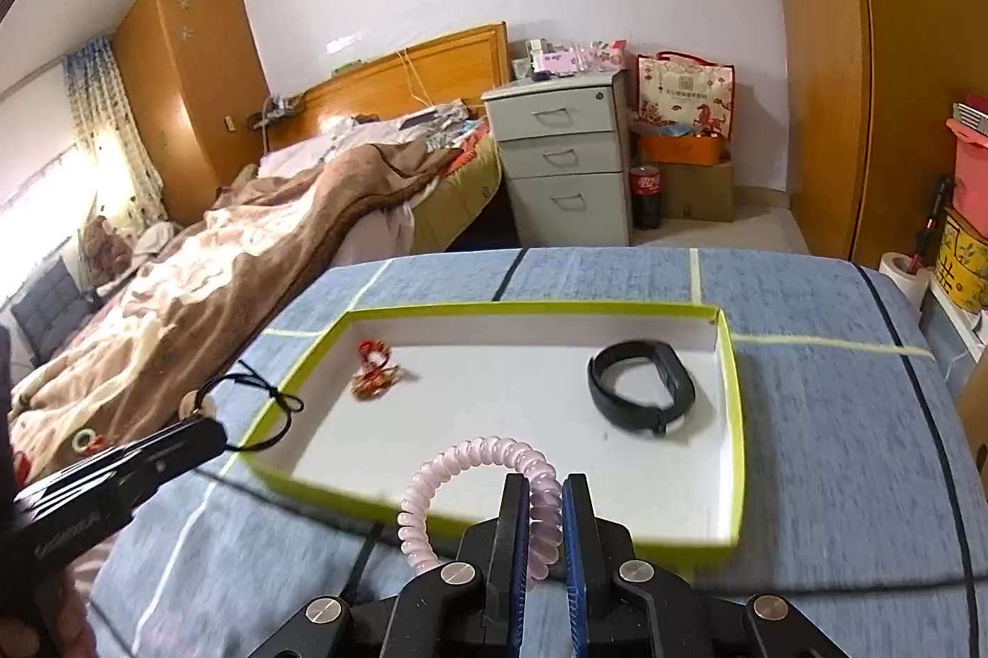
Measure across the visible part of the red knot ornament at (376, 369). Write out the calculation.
Physical size ≈ 4.1 cm
Opposite edges: (371, 400), (382, 341)
Apparent size = √((382 - 371)² + (400 - 341)²) = 60 px
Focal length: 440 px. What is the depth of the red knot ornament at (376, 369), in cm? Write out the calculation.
Distance from the camera = focal length · physical size / apparent size = 440 · 4.1 / 60 = 30.1 cm
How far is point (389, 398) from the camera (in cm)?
28.0
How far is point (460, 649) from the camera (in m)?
0.063
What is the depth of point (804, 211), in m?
1.203
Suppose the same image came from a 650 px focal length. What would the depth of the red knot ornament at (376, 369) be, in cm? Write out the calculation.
Distance from the camera = focal length · physical size / apparent size = 650 · 4.1 / 60 = 44.4 cm
